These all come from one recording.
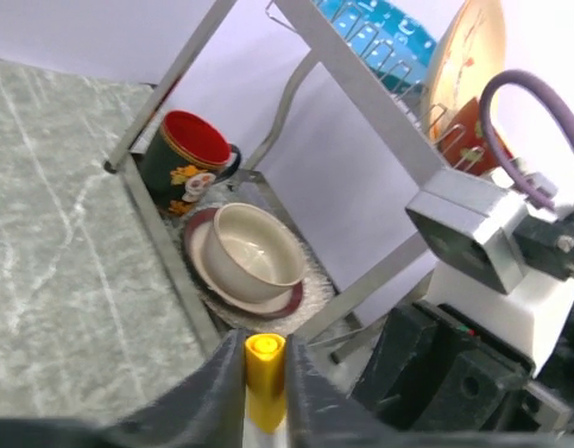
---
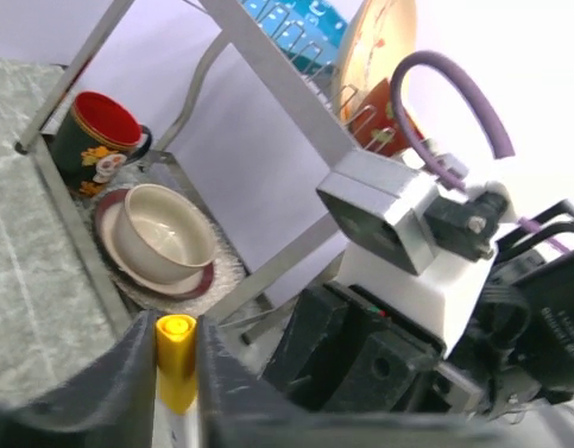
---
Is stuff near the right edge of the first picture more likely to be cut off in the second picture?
no
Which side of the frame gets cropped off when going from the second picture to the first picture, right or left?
right
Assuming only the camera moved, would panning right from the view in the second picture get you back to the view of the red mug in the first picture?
no
